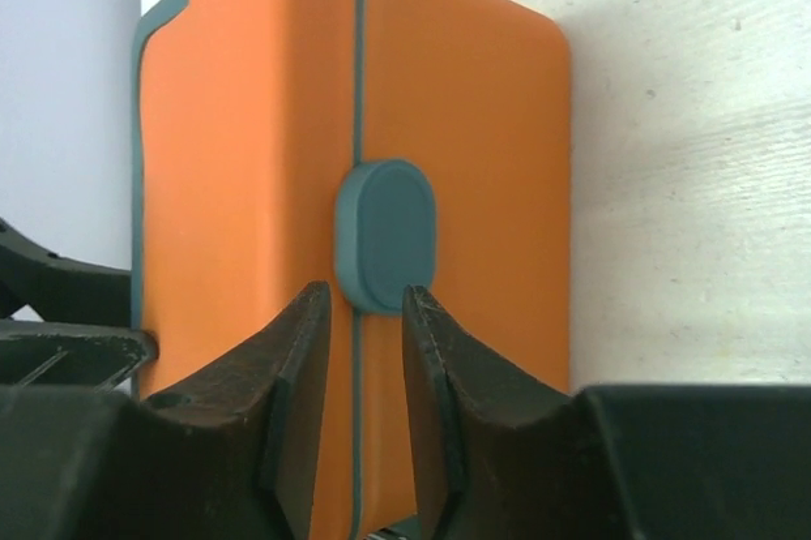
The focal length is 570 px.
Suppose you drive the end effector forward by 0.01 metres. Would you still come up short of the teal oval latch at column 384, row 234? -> Yes.
